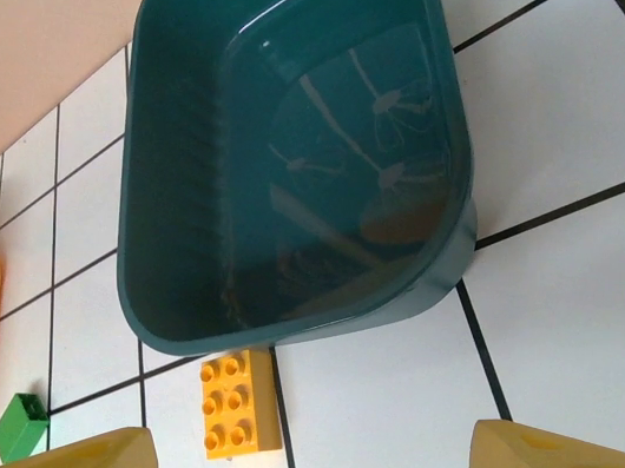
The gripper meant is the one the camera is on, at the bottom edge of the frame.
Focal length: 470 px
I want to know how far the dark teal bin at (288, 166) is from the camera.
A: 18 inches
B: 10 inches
B
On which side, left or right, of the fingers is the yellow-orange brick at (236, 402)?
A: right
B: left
B
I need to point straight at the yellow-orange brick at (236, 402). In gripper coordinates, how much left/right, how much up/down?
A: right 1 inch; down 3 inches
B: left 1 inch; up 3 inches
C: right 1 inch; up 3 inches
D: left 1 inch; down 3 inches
D
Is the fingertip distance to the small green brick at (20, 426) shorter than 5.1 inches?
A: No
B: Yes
A
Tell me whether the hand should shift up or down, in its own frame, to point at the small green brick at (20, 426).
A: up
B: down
B
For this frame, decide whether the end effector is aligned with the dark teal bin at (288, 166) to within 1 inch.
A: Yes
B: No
A
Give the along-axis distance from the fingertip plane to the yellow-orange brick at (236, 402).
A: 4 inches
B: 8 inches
A
